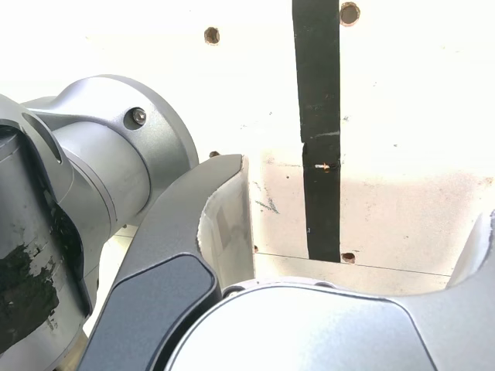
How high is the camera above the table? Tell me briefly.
The camera is at 0.153 m.

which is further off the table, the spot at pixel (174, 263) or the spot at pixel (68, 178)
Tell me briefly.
The spot at pixel (174, 263) is higher.

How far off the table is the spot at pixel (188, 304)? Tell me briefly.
Its height is 0.117 m.

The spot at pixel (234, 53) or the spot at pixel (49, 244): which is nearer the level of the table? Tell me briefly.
It's the spot at pixel (234, 53).

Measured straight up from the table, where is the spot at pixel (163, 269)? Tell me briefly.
It's 0.110 m up.

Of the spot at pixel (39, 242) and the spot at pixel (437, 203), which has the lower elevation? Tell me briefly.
The spot at pixel (437, 203) is lower.

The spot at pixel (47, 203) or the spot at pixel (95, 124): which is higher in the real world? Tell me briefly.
The spot at pixel (47, 203) is higher.

